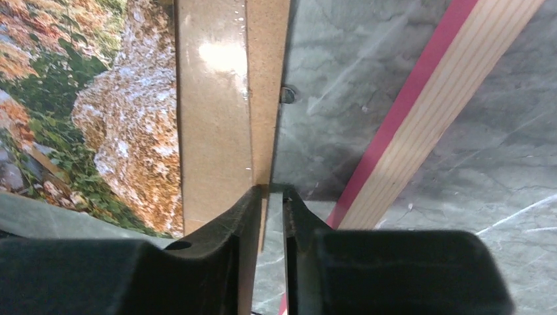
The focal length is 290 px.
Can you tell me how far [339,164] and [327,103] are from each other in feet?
0.10

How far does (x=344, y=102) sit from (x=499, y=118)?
0.192 feet

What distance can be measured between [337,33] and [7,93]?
167 mm

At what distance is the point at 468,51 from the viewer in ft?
0.26

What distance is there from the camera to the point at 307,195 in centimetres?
15.1

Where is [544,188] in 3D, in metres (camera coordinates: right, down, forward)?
(0.114, 0.013, 0.119)

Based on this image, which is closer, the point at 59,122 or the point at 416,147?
the point at 416,147

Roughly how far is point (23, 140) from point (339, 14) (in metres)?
0.19

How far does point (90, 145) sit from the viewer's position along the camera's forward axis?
157 millimetres

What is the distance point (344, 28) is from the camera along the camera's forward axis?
100 mm

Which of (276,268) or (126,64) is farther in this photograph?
(276,268)

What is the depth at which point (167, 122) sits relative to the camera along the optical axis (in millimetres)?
135

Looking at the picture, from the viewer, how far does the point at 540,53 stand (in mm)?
91

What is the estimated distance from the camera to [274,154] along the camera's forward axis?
0.14 m

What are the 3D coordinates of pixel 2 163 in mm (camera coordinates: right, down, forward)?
(-176, 4, 184)

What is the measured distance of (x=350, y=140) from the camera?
12.6cm

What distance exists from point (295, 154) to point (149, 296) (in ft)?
0.34

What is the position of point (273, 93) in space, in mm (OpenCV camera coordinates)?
(-2, -26, 117)

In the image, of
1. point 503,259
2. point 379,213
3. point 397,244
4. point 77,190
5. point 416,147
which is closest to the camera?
point 397,244

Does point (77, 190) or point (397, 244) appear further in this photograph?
point (77, 190)

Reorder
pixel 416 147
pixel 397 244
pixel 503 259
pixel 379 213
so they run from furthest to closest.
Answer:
pixel 503 259, pixel 379 213, pixel 416 147, pixel 397 244

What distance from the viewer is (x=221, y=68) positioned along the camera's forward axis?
0.378ft

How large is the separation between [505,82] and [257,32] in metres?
0.09
